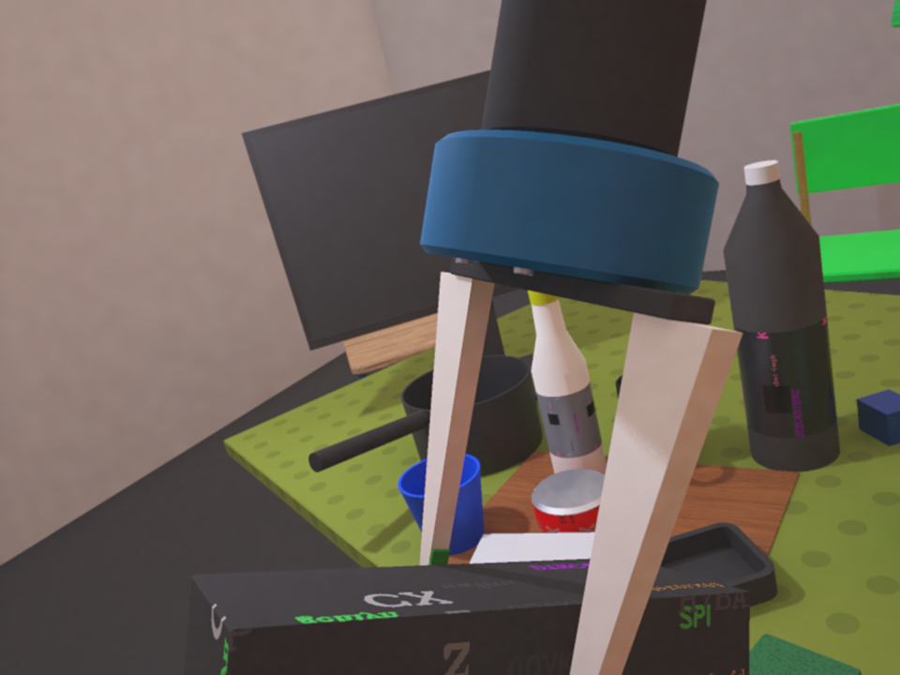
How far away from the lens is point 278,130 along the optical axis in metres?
1.020

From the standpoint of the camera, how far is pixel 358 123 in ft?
3.409

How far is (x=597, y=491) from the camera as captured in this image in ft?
2.521

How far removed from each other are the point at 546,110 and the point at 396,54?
469.6 centimetres

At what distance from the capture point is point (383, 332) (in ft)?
9.023

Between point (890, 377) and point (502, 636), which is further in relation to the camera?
point (890, 377)

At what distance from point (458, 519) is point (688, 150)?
3522 mm

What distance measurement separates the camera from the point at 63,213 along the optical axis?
2.993 m

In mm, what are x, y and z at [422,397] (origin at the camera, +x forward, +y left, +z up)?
(1039, 38, -81)

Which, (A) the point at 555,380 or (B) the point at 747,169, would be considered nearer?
(B) the point at 747,169

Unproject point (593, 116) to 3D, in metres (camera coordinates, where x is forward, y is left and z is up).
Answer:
(0.185, -0.035, 0.054)

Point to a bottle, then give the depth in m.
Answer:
(781, 328), 0.734 m

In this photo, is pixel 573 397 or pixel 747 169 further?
pixel 573 397

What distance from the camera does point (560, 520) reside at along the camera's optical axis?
29.76 inches

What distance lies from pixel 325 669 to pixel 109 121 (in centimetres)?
342.6

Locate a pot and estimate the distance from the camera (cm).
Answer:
(491,427), 91.2 cm

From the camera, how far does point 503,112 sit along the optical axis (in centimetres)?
19.6

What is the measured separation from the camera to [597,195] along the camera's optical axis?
17.5cm

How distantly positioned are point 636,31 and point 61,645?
2.503m
